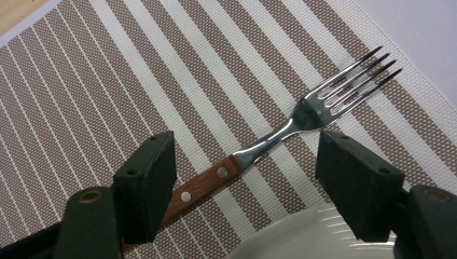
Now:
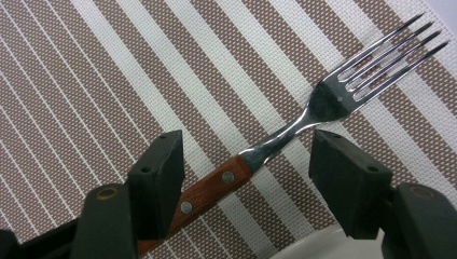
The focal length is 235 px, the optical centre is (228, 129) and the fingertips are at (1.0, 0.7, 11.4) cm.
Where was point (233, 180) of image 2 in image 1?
[226, 174]
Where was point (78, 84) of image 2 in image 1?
[87, 92]
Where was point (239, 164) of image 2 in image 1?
[232, 162]
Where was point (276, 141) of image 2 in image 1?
[264, 145]
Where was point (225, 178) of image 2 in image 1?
[220, 173]
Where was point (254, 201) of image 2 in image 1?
[244, 196]
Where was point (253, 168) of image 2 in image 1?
[244, 166]
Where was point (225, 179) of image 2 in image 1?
[220, 174]
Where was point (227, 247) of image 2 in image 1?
[219, 236]
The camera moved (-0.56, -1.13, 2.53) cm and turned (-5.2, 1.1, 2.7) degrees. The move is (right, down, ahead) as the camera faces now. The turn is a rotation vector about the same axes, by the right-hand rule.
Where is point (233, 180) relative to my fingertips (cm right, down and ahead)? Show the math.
Match in image 1: (226, 174)
Lens distortion: small
With the camera's turn undone = (226, 174) rotated by (5.2, -1.1, -2.7) degrees = (223, 152)
Shift in y = 152 - 180 = -28 px
Pixels from centre = 152 - 129 = 23 px
Depth = (focal length * move down - pixels from centre * move ahead) / shift = (235 * (-1.13) - 23 * 2.53) / (-28) = (-265.55 - 58.19) / (-28) = -323.74 / (-28) = 11.6 cm
Right of the camera = (x - centre x) * depth / focal length = (233 - 228) * 11.6 / 235 = 0.2 cm
Down from the camera = (y - centre y) * depth / focal length = (180 - 129) * 11.6 / 235 = 2.5 cm
From the fingertips = (right, down, depth) - fingertips = (0.2, 2.5, 11.6) - (1.0, 0.7, 11.4) = (-0.8, 1.8, 0.2) cm
Between the fingers? maybe
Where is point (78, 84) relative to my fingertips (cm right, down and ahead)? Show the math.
Match in image 1: (87, 92)
Lens distortion: small
With the camera's turn undone = (87, 92) rotated by (5.2, -1.1, -2.7) degrees = (76, 76)
Shift in y = 76 - 84 = -8 px, too small to triangulate
Depth by eye ~ 14.8 cm
Right of the camera ~ -9.6 cm
Down from the camera ~ -2.9 cm
From the fingertips = (right, down, depth) - fingertips = (-9.6, -2.9, 14.8) - (1.0, 0.7, 11.4) = (-10.6, -3.6, 3.4) cm
Between the fingers? no
